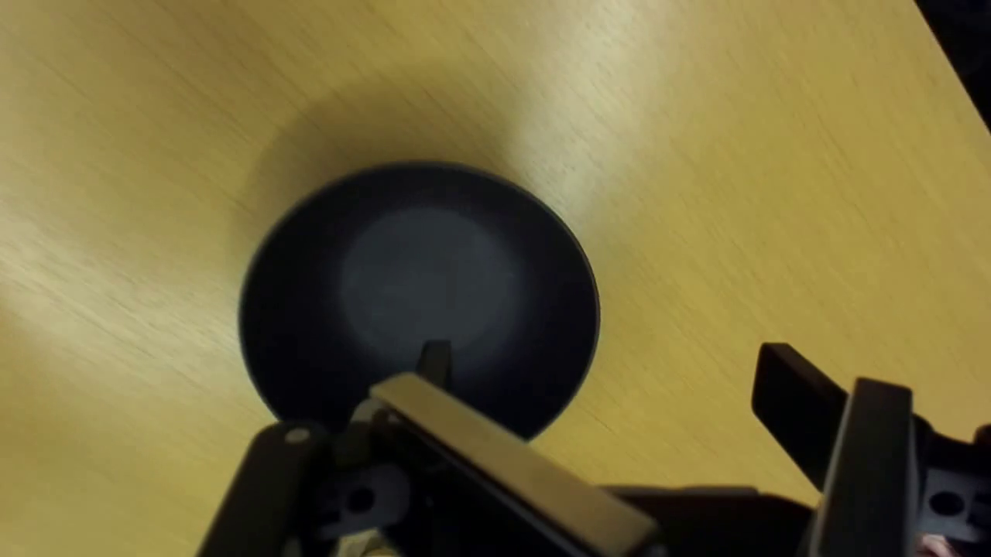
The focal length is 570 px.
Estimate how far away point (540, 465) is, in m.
0.090
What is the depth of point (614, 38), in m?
0.289
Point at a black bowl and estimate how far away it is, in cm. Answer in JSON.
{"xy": [421, 254], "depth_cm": 31.9}
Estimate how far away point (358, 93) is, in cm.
28.5
